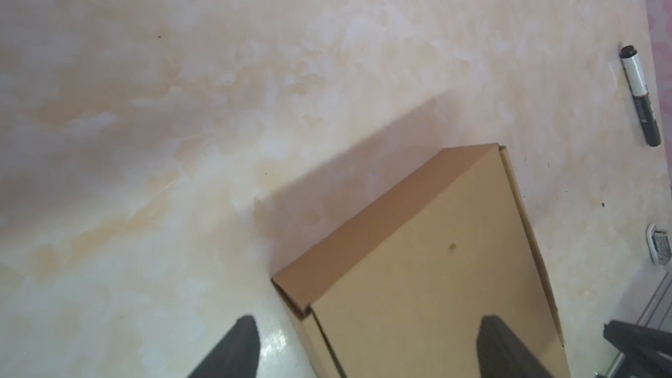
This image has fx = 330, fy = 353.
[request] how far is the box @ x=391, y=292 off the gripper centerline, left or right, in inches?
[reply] right 0.5 inches
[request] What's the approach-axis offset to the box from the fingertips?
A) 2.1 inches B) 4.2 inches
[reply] A) 2.1 inches
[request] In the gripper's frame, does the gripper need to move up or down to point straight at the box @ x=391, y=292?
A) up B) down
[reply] B) down
